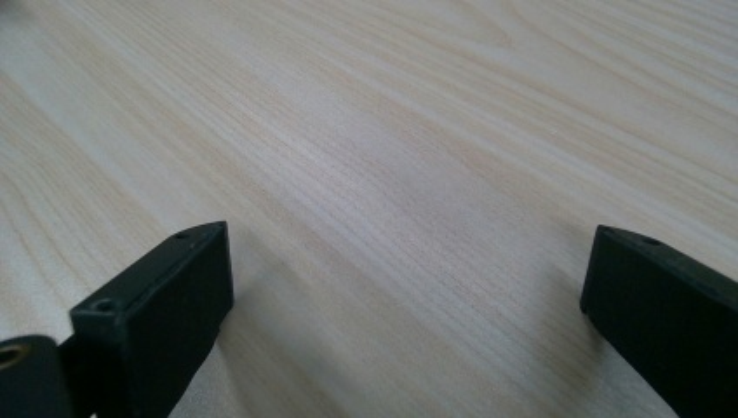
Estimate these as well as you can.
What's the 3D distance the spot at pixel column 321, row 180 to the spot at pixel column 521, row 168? 0.063m.
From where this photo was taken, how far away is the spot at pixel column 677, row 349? 0.062m.
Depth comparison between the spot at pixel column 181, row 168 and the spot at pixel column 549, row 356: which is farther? The spot at pixel column 181, row 168.
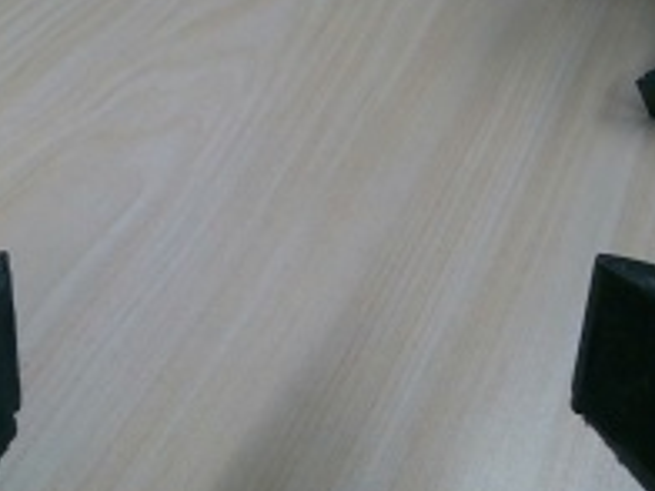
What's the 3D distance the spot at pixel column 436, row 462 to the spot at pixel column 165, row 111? 0.128m.
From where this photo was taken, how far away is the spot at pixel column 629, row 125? 0.260m.
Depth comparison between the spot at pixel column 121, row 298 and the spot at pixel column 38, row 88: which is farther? The spot at pixel column 38, row 88.
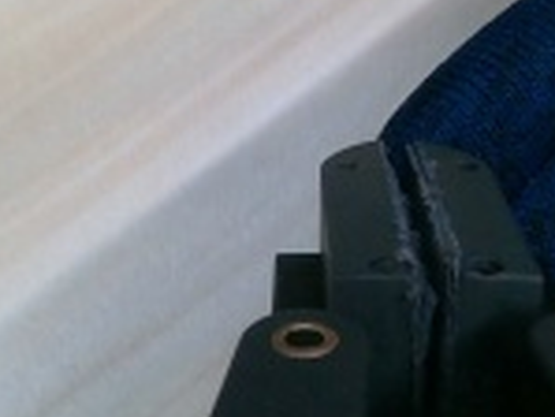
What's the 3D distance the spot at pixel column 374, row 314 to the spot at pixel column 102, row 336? 0.110m.
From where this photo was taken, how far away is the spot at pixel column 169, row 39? 0.212m.
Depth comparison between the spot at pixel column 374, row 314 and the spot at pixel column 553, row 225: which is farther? The spot at pixel column 553, row 225.
